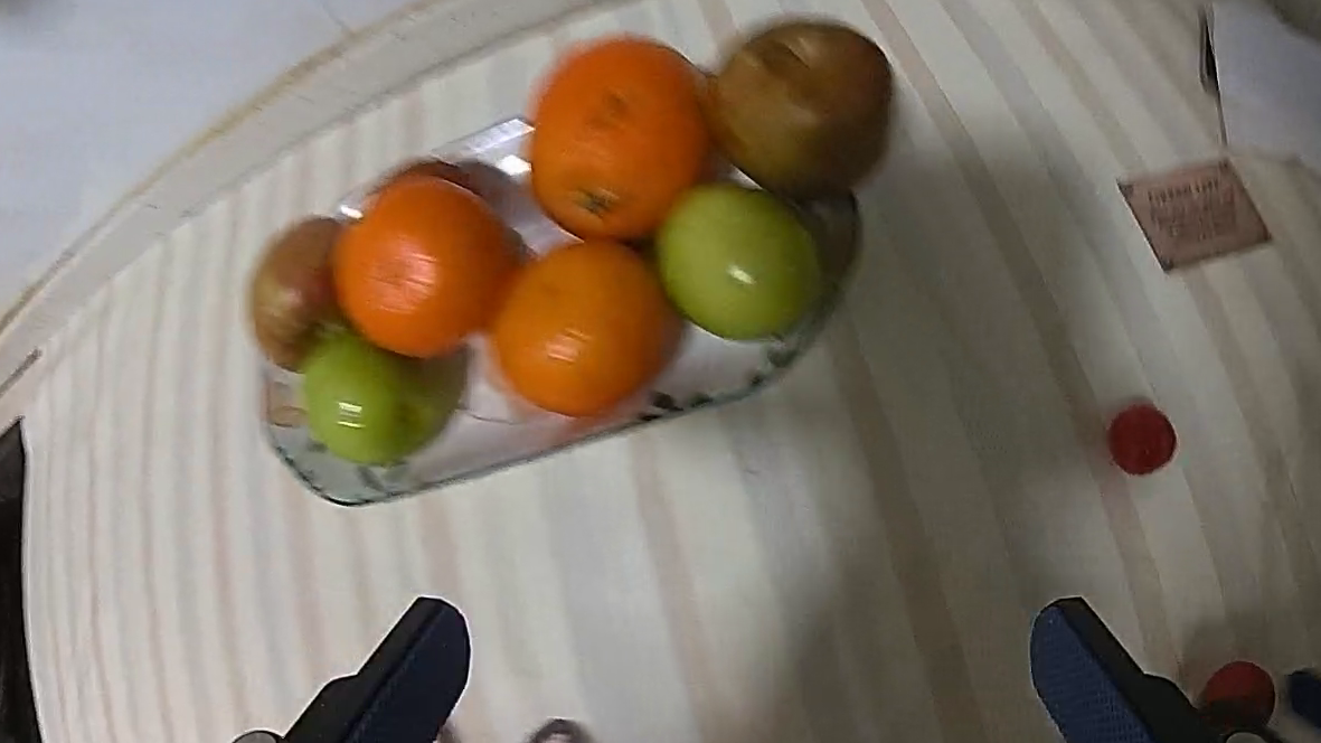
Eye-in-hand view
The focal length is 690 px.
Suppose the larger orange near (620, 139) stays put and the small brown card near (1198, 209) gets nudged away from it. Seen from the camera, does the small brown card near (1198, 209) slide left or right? right
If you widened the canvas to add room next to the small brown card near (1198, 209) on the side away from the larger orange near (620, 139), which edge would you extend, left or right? right
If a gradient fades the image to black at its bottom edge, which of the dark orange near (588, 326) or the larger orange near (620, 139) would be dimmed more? the dark orange
